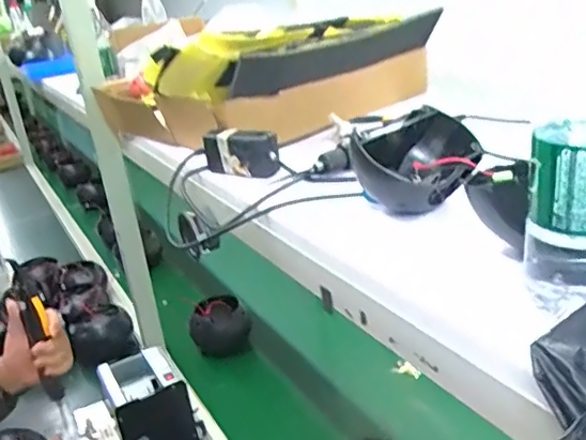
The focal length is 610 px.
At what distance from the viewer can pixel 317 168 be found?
68.8 centimetres

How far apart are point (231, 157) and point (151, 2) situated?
0.847 meters

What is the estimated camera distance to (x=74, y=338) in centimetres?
125.2

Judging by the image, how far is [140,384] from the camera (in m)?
0.978

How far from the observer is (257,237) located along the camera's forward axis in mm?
643

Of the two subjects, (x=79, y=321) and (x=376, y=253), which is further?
(x=79, y=321)

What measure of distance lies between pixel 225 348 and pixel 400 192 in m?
0.784

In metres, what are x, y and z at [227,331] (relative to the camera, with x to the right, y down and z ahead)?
(-0.135, 0.229, 1.249)

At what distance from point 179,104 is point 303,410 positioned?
29.86 inches

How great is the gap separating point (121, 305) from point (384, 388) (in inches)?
23.33

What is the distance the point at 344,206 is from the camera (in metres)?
0.683

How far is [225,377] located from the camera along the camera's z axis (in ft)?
4.262

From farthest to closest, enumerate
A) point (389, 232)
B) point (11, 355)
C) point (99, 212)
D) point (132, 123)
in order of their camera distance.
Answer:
point (99, 212), point (132, 123), point (11, 355), point (389, 232)

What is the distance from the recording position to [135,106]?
37.15 inches

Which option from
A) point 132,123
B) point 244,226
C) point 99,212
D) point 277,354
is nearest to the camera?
point 244,226

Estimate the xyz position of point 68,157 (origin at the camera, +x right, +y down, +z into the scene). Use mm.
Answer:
(-1012, -280, 2736)

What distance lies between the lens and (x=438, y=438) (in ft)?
3.873

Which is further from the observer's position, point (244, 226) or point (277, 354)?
point (277, 354)

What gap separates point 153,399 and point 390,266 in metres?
0.452

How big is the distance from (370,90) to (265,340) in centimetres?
62.1

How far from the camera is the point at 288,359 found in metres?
1.291

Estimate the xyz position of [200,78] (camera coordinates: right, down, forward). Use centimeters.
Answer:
(-12.0, -18.3, 79.1)

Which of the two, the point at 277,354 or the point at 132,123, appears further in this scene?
the point at 277,354
